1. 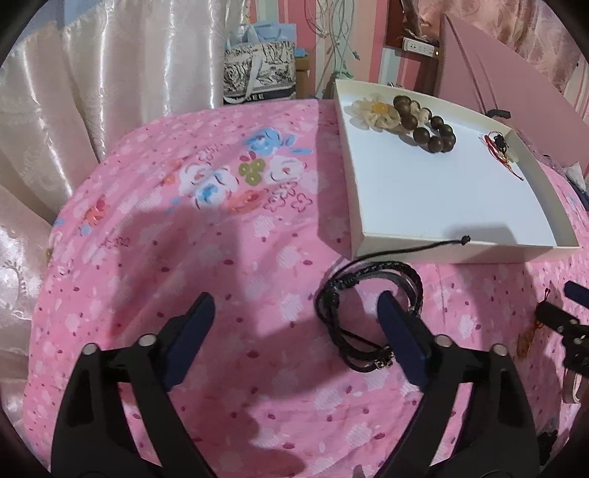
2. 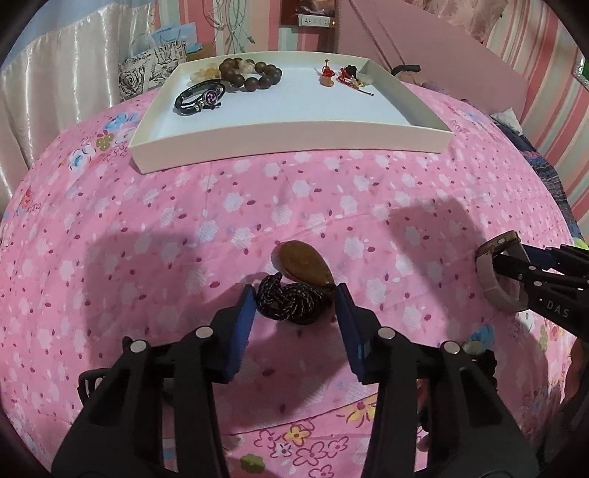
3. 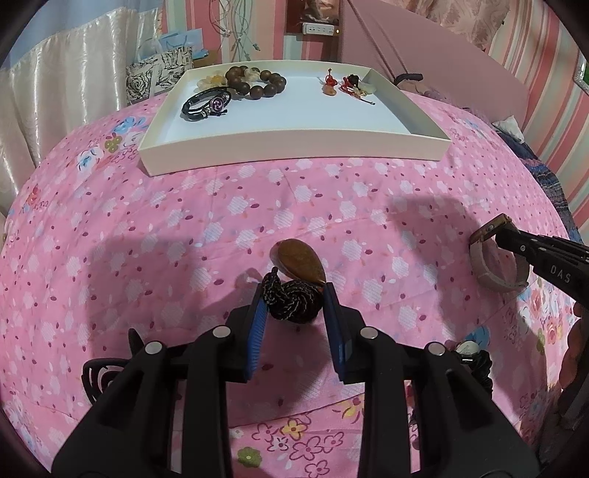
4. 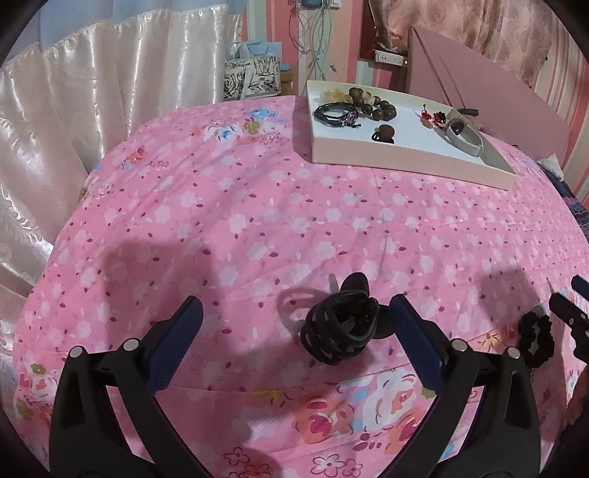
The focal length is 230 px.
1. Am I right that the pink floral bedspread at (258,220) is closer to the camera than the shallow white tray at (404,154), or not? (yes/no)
yes
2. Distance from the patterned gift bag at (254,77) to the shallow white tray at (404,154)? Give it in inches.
24.1 in
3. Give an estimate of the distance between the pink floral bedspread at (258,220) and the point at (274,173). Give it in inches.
2.5 in
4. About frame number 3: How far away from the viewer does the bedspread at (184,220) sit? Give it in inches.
6.3 in
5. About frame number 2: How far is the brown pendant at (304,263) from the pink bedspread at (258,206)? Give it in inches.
2.2 in
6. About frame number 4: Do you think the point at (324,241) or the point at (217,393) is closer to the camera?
the point at (217,393)
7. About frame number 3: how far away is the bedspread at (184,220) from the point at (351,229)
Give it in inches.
5.0 in
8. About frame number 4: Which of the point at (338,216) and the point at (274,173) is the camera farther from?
the point at (274,173)
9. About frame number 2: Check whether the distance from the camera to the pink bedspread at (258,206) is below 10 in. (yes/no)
yes
